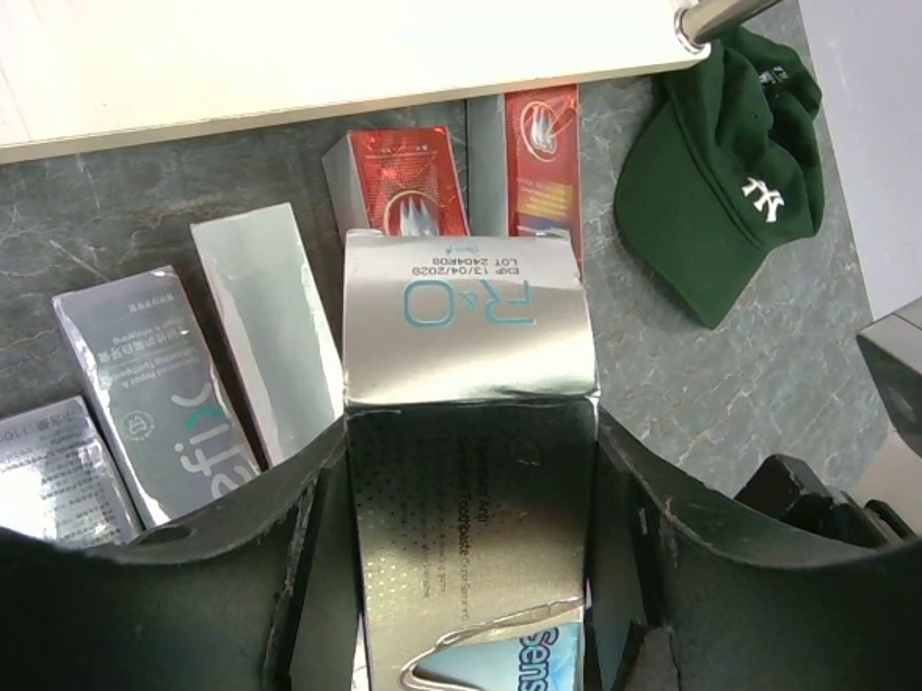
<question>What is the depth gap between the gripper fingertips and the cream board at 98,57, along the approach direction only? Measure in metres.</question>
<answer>0.134 m</answer>
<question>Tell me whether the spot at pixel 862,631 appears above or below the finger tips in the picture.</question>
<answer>below</answer>
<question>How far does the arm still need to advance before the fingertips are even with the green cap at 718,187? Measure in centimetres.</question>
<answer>27.9 cm</answer>
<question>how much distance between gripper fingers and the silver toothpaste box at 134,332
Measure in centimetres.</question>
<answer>16.2 cm</answer>
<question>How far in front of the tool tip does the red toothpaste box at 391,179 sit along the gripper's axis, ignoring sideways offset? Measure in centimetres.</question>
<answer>17.3 cm</answer>
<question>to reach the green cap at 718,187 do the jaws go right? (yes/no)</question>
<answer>yes</answer>
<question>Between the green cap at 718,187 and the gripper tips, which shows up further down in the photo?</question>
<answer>the gripper tips</answer>
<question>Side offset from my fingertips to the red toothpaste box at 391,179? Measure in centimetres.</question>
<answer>left 4.4 cm</answer>
